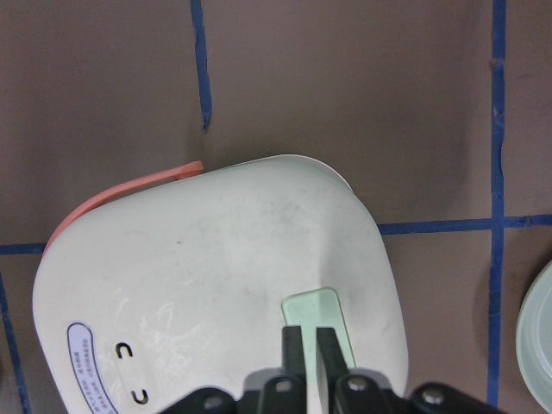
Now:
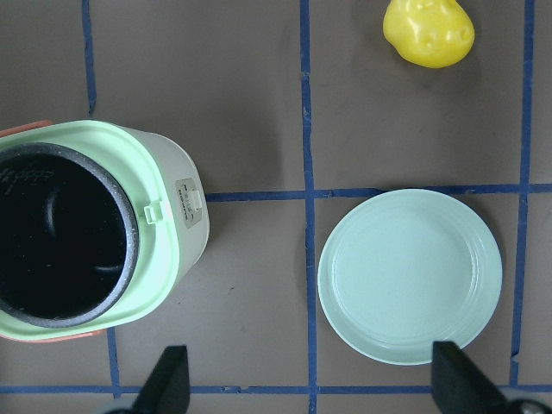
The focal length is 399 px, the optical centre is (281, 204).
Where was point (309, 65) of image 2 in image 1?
[504, 50]
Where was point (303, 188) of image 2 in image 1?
[488, 215]
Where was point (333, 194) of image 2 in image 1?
[531, 222]
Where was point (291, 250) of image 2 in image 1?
[470, 295]
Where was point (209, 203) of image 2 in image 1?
hidden
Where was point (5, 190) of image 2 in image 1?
hidden
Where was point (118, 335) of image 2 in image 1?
hidden
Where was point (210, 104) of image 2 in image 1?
[363, 110]
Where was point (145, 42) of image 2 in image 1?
[275, 31]
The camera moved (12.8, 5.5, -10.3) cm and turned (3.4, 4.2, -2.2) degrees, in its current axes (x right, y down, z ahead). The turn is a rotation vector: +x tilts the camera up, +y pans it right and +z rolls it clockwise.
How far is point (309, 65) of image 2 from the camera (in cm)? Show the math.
Same point in image 1: (504, 50)
Lens distortion: small
Corrected for the turn = (504, 50) rotated by (-3.4, -4.2, 2.2) degrees = (468, 89)
Disparity in x = 468 - 309 = 159 px
Pixels from centre = 468 - 281 = 187 px
Depth = (focal length × move right - pixels from centre × move ahead) / disparity = (399 × 12.8 - 187 × (-10.3)) / 159 = (5107.2 - (-1926.1)) / 159 = 7033.3 / 159 = 44.2 cm
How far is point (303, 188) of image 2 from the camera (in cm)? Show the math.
Same point in image 1: (488, 215)
Lens distortion: small
Corrected for the turn = (488, 215) rotated by (-3.4, -4.2, 2.2) degrees = (452, 245)
Disparity in x = 452 - 303 = 149 px
Pixels from centre = 452 - 281 = 171 px
Depth = (focal length × move right - pixels from centre × move ahead) / disparity = (399 × 12.8 - 171 × (-10.3)) / 149 = (5107.2 - (-1761.3)) / 149 = 6868.5 / 149 = 46.1 cm
